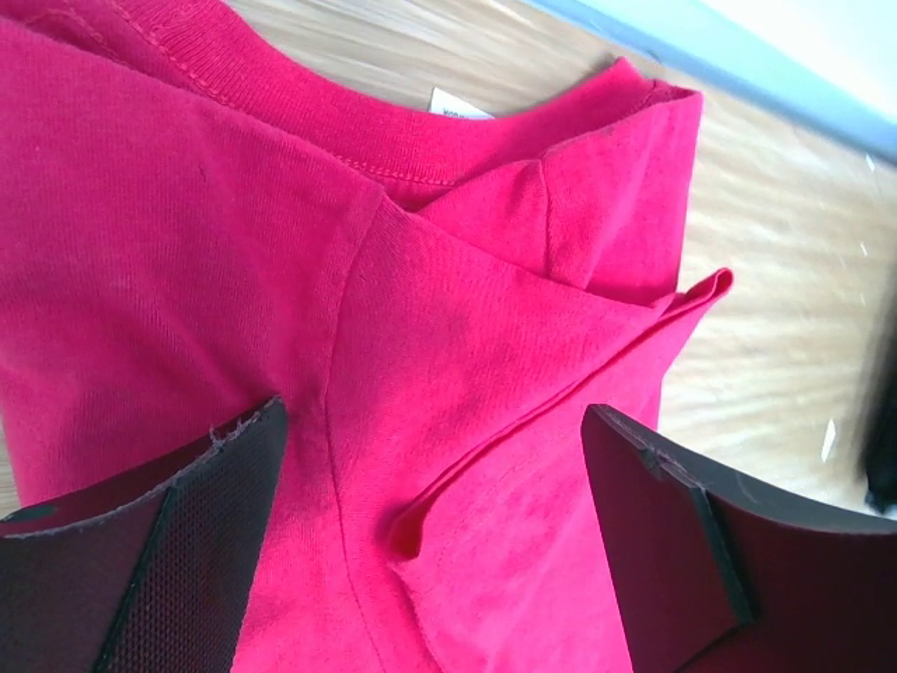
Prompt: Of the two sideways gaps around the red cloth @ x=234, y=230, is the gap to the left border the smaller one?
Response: yes

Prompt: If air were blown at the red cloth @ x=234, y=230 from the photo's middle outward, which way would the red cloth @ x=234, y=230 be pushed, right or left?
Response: left

